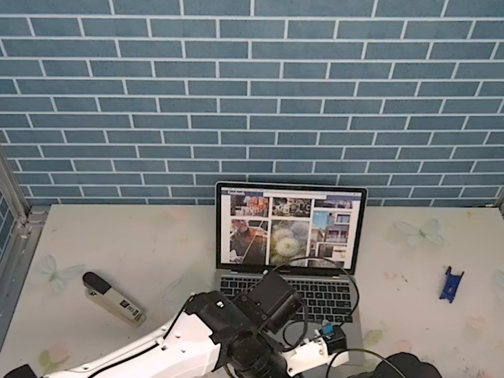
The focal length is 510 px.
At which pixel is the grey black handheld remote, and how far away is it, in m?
(96, 288), 1.020 m
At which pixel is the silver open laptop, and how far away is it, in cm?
(310, 234), 104.9 cm
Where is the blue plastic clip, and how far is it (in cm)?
(452, 280), 108.1 cm
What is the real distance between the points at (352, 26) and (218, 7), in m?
0.24
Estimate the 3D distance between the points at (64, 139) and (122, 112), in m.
0.16
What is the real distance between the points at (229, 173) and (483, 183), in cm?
61.2
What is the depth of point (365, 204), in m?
1.01
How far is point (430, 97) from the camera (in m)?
1.03
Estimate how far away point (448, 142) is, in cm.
112.6
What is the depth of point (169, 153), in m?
1.14
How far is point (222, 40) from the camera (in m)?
0.94
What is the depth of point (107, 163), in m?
1.16
